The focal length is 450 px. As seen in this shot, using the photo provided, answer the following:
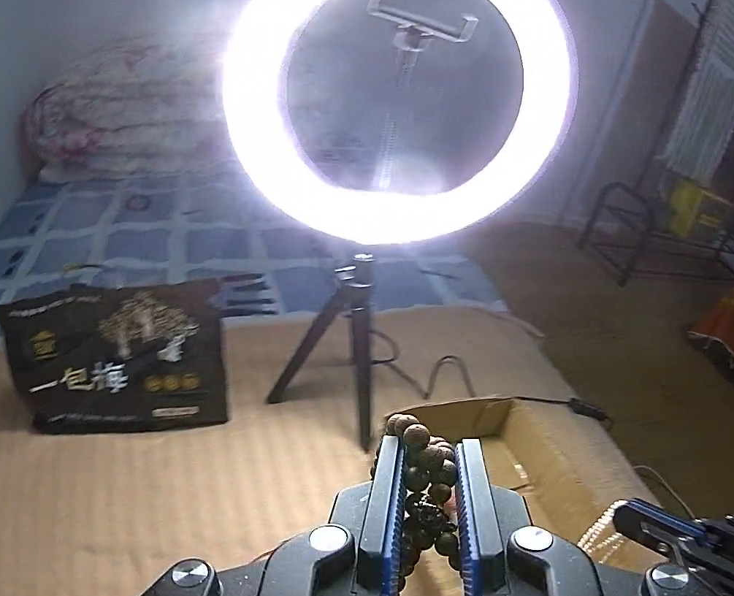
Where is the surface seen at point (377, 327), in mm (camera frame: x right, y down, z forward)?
(14, 41, 632)

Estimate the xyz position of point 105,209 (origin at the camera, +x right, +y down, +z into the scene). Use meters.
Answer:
(-0.548, -0.192, 0.812)

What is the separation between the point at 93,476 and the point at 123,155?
81.6cm

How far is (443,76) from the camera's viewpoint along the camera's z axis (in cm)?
31.0

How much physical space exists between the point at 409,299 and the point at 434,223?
1.164 feet

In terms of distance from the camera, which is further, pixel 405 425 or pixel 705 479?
pixel 705 479

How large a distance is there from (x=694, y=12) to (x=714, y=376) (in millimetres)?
1864

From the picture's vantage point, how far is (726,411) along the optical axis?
1116 millimetres

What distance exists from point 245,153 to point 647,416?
1230mm

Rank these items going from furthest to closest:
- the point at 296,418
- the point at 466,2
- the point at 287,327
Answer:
the point at 287,327
the point at 296,418
the point at 466,2

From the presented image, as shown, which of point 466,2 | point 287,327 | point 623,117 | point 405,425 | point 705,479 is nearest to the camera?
point 405,425

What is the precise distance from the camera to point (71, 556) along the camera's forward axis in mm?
283

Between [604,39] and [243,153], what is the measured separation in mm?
2000

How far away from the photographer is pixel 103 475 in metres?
0.36

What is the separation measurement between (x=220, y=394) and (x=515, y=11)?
0.43 m

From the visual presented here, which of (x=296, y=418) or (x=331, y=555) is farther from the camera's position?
(x=296, y=418)

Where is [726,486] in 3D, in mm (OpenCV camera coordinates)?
(961, 497, 847)

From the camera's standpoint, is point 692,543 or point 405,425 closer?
point 405,425

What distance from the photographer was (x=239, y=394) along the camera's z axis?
1.595ft

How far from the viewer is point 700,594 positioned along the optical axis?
0.150ft

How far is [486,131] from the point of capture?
33.2cm

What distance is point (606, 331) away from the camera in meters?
1.39

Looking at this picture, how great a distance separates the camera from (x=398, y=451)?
10.7cm
